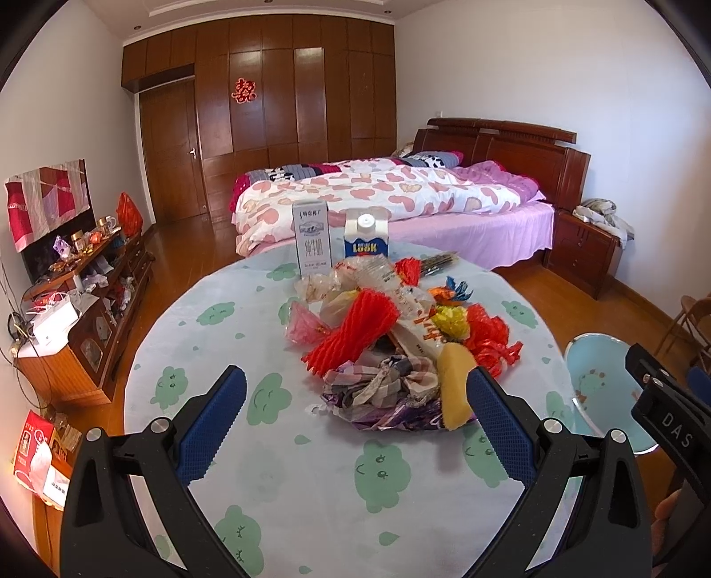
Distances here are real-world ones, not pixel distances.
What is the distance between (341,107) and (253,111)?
1.128 meters

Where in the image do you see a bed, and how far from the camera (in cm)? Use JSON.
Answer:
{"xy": [381, 200], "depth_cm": 114.0}

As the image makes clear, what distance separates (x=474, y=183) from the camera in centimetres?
163.6

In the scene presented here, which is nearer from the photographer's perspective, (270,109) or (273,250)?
(273,250)

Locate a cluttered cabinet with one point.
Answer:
(89, 303)

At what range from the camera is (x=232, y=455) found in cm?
19.5

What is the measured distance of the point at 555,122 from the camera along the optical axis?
57.61 inches

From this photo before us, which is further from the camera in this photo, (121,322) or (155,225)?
(155,225)

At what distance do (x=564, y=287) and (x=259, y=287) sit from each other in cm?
192.7

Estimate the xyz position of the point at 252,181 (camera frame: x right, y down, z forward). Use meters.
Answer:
(-0.739, -0.789, 1.747)

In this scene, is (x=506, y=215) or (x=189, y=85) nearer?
(x=506, y=215)

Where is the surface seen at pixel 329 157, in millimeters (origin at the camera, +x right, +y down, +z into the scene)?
(-340, -1768, 3278)

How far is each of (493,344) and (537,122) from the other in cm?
250.1

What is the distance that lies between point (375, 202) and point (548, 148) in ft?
5.401

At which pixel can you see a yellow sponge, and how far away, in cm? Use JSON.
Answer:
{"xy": [453, 387], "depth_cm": 19.3}

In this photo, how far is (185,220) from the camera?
3184mm

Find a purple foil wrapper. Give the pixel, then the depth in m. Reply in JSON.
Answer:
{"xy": [391, 415], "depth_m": 0.210}

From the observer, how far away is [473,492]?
15.6cm

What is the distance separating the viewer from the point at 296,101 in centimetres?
272.0

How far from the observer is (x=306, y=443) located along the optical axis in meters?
0.213

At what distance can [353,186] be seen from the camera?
4.176 feet
